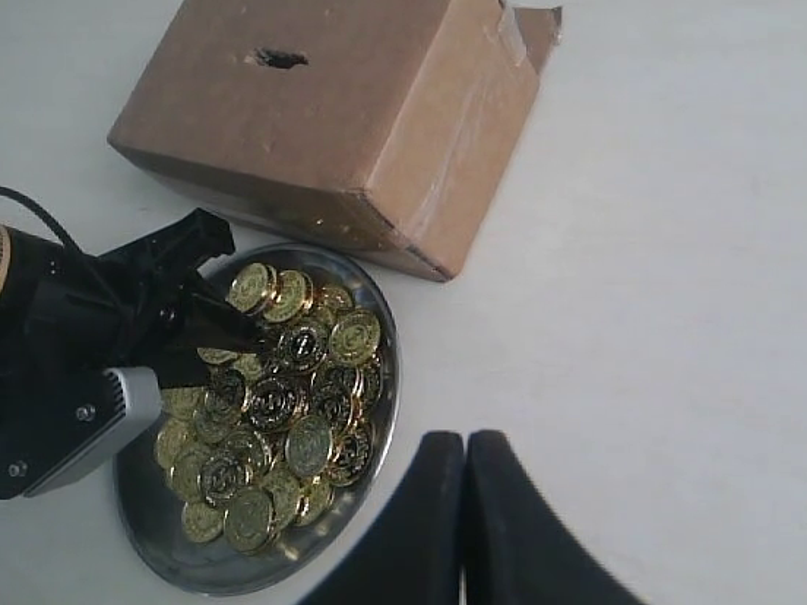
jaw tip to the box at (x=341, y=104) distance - 266 mm.
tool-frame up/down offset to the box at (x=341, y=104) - Up 32 mm.
